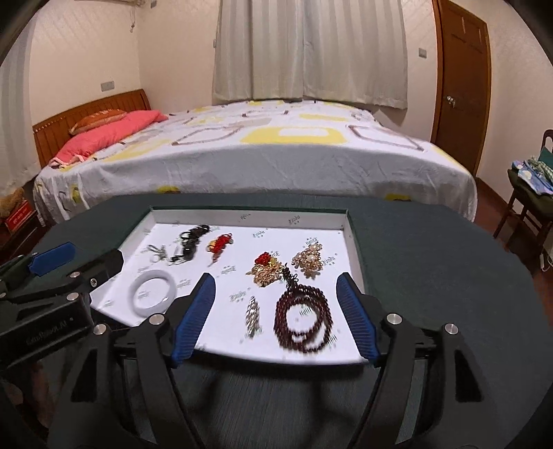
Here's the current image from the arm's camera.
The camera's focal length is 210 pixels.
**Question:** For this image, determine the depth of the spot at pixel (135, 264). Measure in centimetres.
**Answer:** In this image, the depth of the spot at pixel (135, 264) is roughly 26.3 cm.

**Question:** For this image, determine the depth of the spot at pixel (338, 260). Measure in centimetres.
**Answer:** In this image, the depth of the spot at pixel (338, 260) is roughly 25.9 cm.

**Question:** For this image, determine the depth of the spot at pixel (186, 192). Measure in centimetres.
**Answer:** In this image, the depth of the spot at pixel (186, 192) is roughly 50.1 cm.

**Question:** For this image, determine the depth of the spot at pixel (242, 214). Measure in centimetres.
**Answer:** In this image, the depth of the spot at pixel (242, 214) is roughly 31.4 cm.

